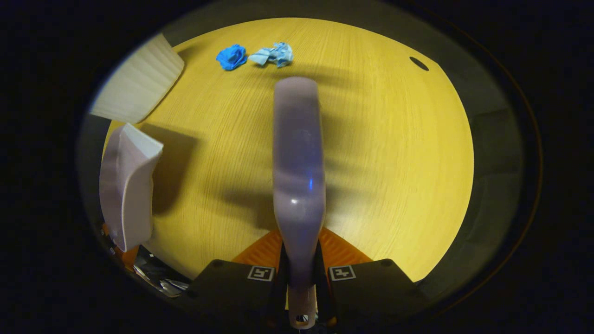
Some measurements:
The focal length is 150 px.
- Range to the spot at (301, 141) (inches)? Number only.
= 3.6
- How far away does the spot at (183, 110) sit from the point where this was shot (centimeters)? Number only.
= 12.8
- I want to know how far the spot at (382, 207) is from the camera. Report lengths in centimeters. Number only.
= 12.5
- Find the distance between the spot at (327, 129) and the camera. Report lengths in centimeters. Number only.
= 12.9
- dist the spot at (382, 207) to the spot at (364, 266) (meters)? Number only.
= 0.081
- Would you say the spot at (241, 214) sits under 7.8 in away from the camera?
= Yes.
